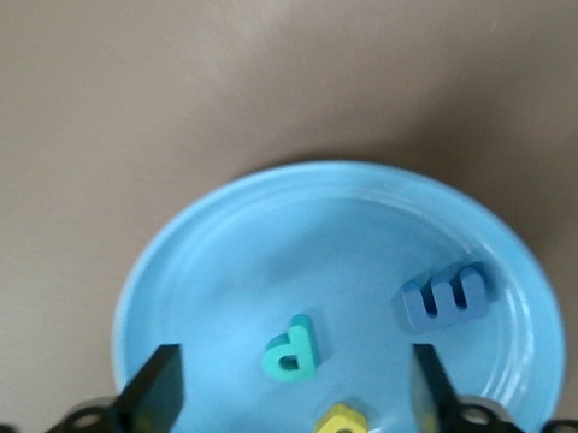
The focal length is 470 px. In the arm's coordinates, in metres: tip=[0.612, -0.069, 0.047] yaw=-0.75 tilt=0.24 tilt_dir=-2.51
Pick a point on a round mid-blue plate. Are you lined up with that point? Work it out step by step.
Round mid-blue plate: at (324, 239)
Where the gripper would land: (308, 284)
Offset right in the image ≈ 0.008 m
Offset up in the image ≈ 0.022 m
Image right, in the arm's axes = (cos(yaw), sin(yaw)) = (cos(-0.75), sin(-0.75)) = (0.732, -0.682)
Image up, in the arm's axes = (-sin(yaw), cos(yaw)) = (0.682, 0.732)
Move = offset right * image right + offset up * image up = 0.008 * (0.732, -0.682) + 0.022 * (0.682, 0.732) = (0.021, 0.011) m
Target = tip + move = (0.612, -0.069) + (0.021, 0.011) = (0.633, -0.058) m
Distance to move = sqrt(0.021^2 + 0.011^2) = 0.024 m
Lined up (within 0.02 m)? 0.024 >= 0.02, so no
